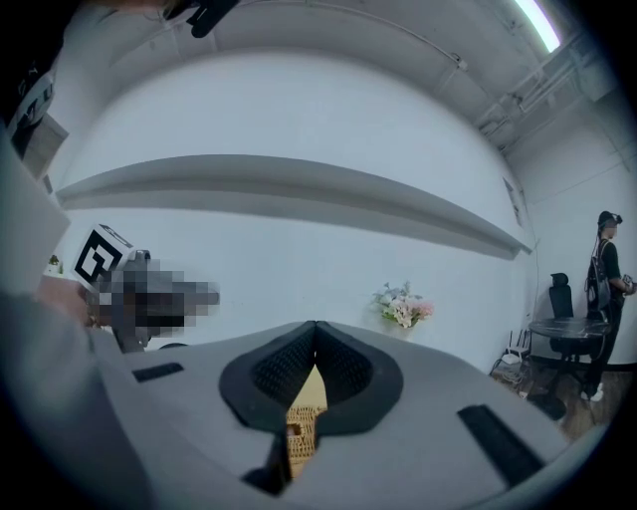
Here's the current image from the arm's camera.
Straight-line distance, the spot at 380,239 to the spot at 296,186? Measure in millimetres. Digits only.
438
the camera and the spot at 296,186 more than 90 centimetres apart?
No
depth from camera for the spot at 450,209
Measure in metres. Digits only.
0.626
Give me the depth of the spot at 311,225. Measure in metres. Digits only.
0.597
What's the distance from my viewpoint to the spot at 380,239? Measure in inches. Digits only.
25.3
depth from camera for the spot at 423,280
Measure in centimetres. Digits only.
65.1
